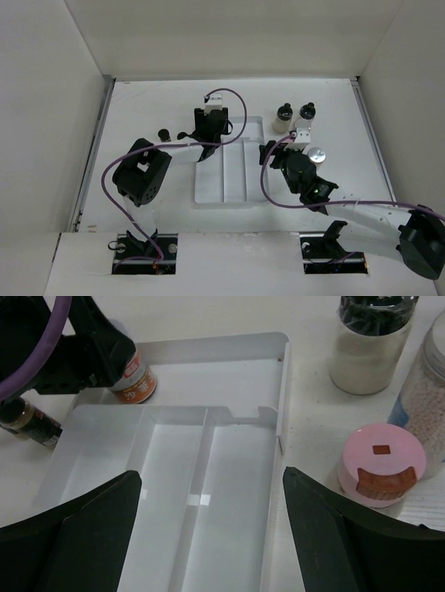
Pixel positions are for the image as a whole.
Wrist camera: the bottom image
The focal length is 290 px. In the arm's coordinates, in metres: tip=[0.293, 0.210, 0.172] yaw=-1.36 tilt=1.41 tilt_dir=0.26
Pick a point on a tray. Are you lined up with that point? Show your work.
Tray: pixel (205, 502)
Where the gripper would land if it went straight down: (261, 534)
Gap right in the image ≈ -0.054 m
Gap up in the image ≈ 0.037 m
Image right, in the arm's axes = (cos(yaw), sin(yaw)) = (cos(-1.36), sin(-1.36)) = (0.209, -0.978)
Image up, in the arm's axes = (-sin(yaw), cos(yaw)) = (0.978, 0.209)
Move = gap right · image right + gap up · image up = -0.054 · (0.209, -0.978) + 0.037 · (0.978, 0.209) = (0.025, 0.061) m
New position = tip + move = (0.293, 0.210) + (0.025, 0.061) = (0.318, 0.271) m
Distance to move = √(0.025² + 0.061²) = 0.066 m
Lined up (within 0.02 m)? 0.066 ≥ 0.02, so no
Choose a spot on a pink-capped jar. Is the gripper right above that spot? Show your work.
Pink-capped jar: pixel (382, 465)
Where the gripper would land if it went straight down: (261, 534)
Gap right in the image ≈ 0.093 m
Gap up in the image ≈ 0.015 m
Image right, in the arm's axes = (cos(yaw), sin(yaw)) = (cos(-1.36), sin(-1.36)) = (0.209, -0.978)
Image up, in the arm's axes = (-sin(yaw), cos(yaw)) = (0.978, 0.209)
Move = gap right · image right + gap up · image up = 0.093 · (0.209, -0.978) + 0.015 · (0.978, 0.209) = (0.034, -0.088) m
New position = tip + move = (0.293, 0.210) + (0.034, -0.088) = (0.327, 0.122) m
Distance to move = √(0.034² + (-0.088)²) = 0.094 m
Lined up (within 0.02 m)? 0.094 ≥ 0.02, so no
